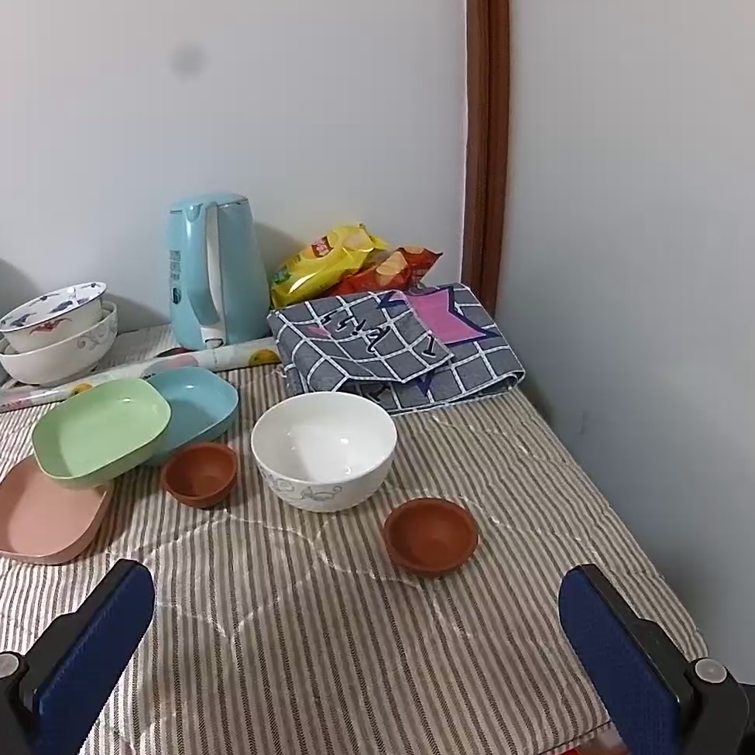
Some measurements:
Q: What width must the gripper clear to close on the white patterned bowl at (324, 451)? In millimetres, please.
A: 117
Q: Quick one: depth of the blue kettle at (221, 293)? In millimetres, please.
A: 568
